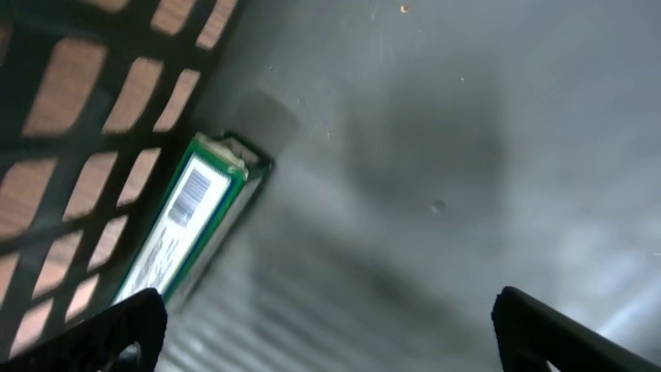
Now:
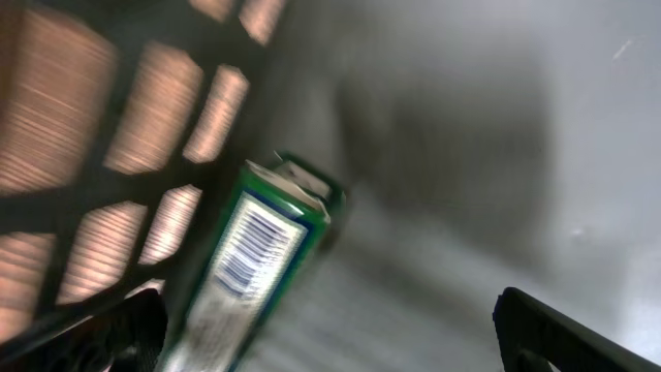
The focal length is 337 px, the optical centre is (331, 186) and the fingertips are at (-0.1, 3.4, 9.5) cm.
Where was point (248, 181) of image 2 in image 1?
[197, 146]
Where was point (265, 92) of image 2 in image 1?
[217, 86]
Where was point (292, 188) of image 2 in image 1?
[226, 152]
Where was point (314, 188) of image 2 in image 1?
[245, 157]
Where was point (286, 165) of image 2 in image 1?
[228, 140]
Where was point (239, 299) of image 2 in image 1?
[183, 227]
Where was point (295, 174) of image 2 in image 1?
[233, 146]
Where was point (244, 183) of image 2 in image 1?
[194, 147]
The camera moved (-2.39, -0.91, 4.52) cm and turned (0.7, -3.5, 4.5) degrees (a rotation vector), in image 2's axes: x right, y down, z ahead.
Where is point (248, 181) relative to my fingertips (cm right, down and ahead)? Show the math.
In image 1: (197, 146)
Lens distortion: small
With the camera's turn undone = (197, 146) rotated by (-0.7, 3.5, -4.5) degrees = (218, 161)
Parallax in x = 218 − 248 = -30 px
Pixels from centre = 218 − 331 = -113 px
Depth = (focal length × move right − pixels from centre × move ahead) / parallax = (337 × (-2.39) − (-113) × 4.52) / (-30) = (-805.43 − (-510.76)) / (-30) = -294.67 / (-30) = 9.8 cm
Right of the camera = (x − centre x) × depth / focal length = (248 − 331) × 9.8 / 337 = -2.4 cm
Down from the camera = (y − centre y) × depth / focal length = (181 − 186) × 9.8 / 337 = -0.1 cm
From the fingertips = (right, down, depth) − fingertips = (-2.4, -0.1, 9.8) − (-0.1, 3.4, 9.5) = (-2.3, -3.5, 0.3) cm
Between the fingers? no
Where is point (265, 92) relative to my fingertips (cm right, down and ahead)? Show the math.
In image 1: (217, 86)
Lens distortion: small
With the camera's turn undone = (217, 86) rotated by (-0.7, 3.5, -4.5) degrees = (233, 101)
Parallax in x = 233 − 265 = -32 px
Pixels from centre = 233 − 331 = -98 px
Depth = (focal length × move right − pixels from centre × move ahead) / parallax = (337 × (-2.39) − (-98) × 4.52) / (-32) = (-805.43 − (-442.96)) / (-32) = -362.47 / (-32) = 11.3 cm
Right of the camera = (x − centre x) × depth / focal length = (265 − 331) × 11.3 / 337 = -2.2 cm
Down from the camera = (y − centre y) × depth / focal length = (92 − 186) × 11.3 / 337 = -3.2 cm
From the fingertips = (right, down, depth) − fingertips = (-2.2, -3.2, 11.3) − (-0.1, 3.4, 9.5) = (-2.1, -6.6, 1.8) cm
Between the fingers? no
